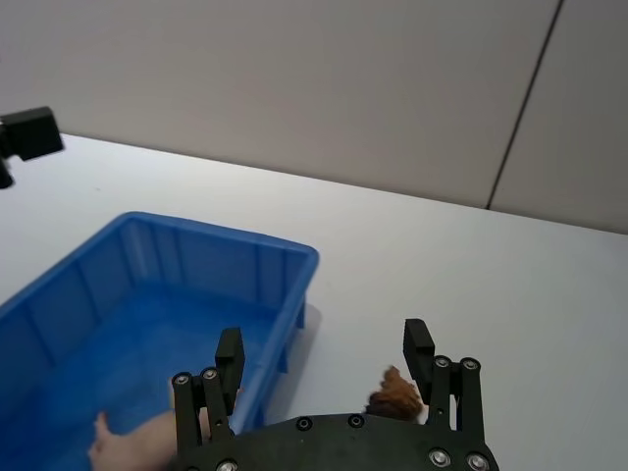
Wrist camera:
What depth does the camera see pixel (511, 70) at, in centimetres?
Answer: ~43.6 cm.
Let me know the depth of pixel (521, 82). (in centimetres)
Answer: ~44.0 cm.
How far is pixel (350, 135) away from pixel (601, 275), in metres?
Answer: ~0.341 m.
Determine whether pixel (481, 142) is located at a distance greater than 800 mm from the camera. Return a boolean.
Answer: False
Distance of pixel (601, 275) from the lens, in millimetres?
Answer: ~423 mm.
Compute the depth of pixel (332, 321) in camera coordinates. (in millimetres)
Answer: ~348 mm.
